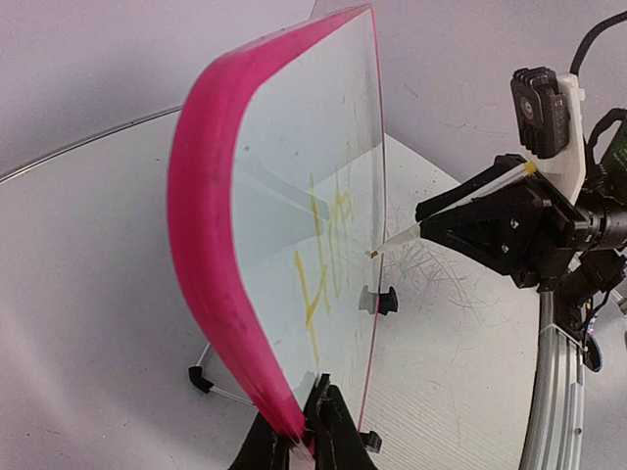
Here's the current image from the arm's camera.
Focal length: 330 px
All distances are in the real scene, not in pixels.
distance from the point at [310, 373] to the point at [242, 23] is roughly 66.8 cm
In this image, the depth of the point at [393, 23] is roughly 62.4 cm.
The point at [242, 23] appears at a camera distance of 56.4 cm.
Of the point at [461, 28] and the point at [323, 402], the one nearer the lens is the point at [323, 402].
